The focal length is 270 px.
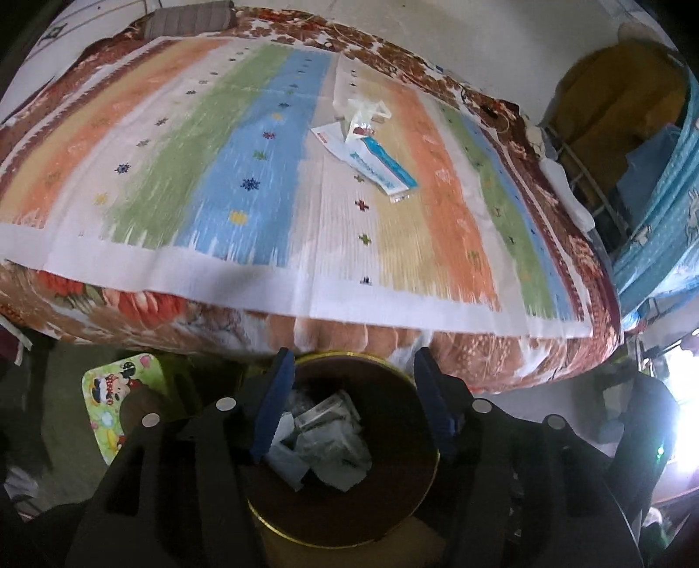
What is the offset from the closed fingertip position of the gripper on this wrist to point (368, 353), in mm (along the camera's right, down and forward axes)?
(18, 39, 172)

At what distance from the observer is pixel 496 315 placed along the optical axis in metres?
0.359

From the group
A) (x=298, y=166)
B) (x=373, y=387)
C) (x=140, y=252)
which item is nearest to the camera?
(x=140, y=252)

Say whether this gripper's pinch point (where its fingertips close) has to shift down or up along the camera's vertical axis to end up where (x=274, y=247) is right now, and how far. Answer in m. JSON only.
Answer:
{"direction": "up", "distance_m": 0.077}

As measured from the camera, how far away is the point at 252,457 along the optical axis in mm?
60

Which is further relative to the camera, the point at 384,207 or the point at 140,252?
the point at 384,207

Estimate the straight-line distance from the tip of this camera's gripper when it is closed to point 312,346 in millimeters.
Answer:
157

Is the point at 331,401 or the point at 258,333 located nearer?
the point at 258,333

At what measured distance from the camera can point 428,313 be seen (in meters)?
0.307

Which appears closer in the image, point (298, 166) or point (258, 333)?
point (258, 333)

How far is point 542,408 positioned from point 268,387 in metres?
1.600

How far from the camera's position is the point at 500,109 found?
91.2 cm

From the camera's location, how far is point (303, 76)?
0.487 meters

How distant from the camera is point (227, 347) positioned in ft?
0.854

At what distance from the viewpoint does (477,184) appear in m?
0.529

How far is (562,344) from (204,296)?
0.614 m

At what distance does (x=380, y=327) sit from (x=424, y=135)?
0.495m

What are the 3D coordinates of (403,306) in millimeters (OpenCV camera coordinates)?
(55, 20, 296)

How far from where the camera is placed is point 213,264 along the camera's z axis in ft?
0.757

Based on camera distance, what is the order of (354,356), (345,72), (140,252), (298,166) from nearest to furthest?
(140,252) < (354,356) < (298,166) < (345,72)

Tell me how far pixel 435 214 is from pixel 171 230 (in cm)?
36.7

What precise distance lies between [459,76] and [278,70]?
925 millimetres

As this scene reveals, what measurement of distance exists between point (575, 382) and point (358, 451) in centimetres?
188.9

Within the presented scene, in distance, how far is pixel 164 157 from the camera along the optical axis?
0.257 meters

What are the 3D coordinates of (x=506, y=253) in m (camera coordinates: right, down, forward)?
(0.287, -0.068, 0.444)

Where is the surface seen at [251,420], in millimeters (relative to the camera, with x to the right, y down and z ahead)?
(-30, 39, 69)

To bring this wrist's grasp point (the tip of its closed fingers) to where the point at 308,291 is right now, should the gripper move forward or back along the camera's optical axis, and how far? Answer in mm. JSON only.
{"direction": "forward", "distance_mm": 130}
